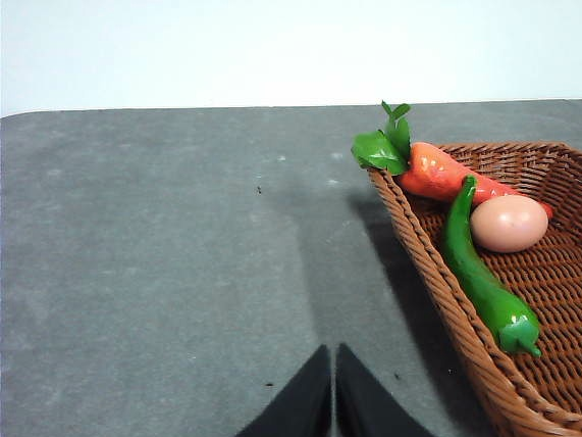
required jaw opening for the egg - 2.2 inches
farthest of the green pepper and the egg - the egg
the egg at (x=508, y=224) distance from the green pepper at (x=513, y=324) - 4.5 inches
